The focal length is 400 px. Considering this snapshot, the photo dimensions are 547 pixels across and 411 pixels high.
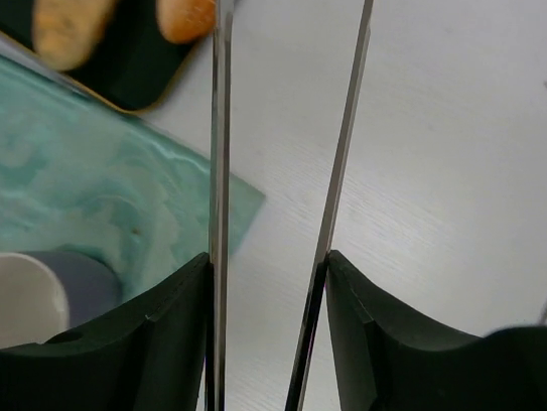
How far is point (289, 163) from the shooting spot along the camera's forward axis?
35.4cm

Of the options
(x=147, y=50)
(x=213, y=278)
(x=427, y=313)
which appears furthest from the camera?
(x=147, y=50)

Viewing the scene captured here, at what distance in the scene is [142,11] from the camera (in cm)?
36.5

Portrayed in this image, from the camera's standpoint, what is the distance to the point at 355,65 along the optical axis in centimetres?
35.9

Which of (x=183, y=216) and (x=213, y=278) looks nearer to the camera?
(x=213, y=278)

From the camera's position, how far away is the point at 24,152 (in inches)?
14.21

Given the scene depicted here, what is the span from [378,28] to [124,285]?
1.060 ft

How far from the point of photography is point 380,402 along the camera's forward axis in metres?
0.065

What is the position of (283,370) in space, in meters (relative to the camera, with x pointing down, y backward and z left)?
(0.142, -0.340, -0.009)

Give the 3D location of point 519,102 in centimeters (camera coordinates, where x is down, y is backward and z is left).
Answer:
(-9.3, -35.2, -22.2)

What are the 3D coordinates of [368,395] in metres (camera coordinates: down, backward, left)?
(0.035, -0.073, -0.018)

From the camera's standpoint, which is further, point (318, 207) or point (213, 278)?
point (318, 207)

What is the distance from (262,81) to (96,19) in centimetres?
14.5

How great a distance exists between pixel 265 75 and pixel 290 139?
64mm

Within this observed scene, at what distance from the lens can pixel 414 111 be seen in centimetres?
35.4

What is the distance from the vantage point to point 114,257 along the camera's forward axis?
0.351 meters

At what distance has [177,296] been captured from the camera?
0.100 meters

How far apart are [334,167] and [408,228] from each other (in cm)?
8.3

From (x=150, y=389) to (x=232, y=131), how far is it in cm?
29.8

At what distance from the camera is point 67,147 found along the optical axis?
14.13 inches

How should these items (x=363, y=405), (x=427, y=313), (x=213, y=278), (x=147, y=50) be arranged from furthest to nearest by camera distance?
(x=147, y=50) > (x=427, y=313) > (x=213, y=278) > (x=363, y=405)

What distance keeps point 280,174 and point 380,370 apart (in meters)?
0.295
